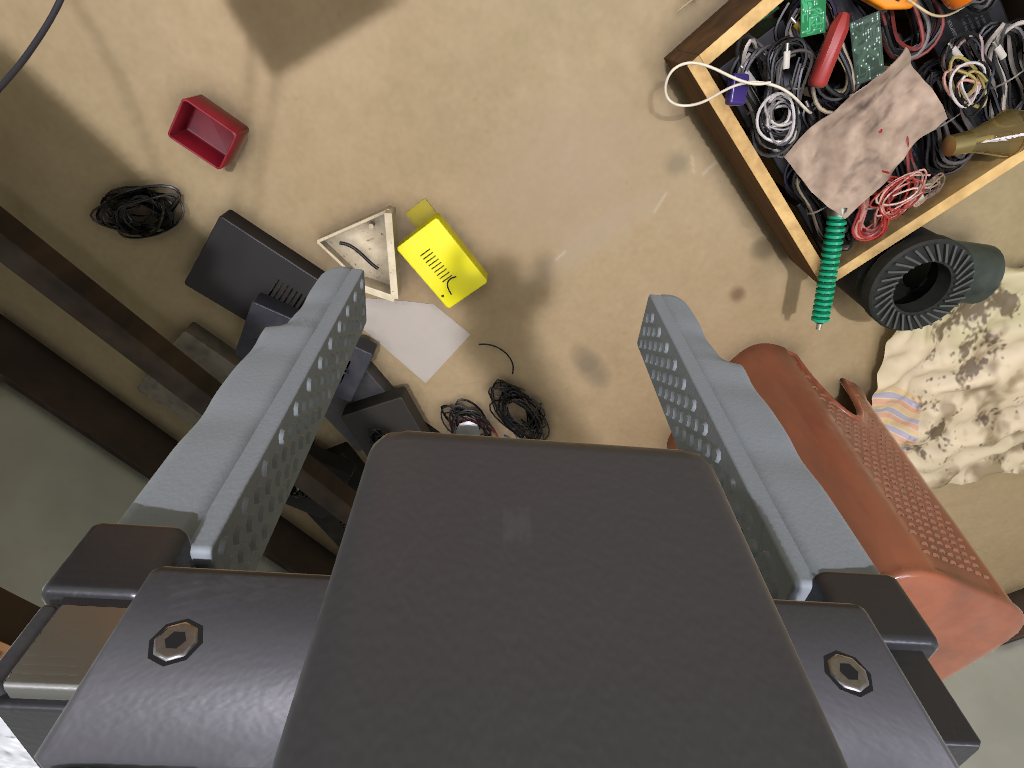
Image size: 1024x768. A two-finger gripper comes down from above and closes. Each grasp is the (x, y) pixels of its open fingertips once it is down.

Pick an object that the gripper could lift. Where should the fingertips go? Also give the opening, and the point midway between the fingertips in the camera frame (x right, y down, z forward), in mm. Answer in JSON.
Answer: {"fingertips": [[127, 179], [153, 239]], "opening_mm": 90, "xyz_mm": [-563, -264, 865]}

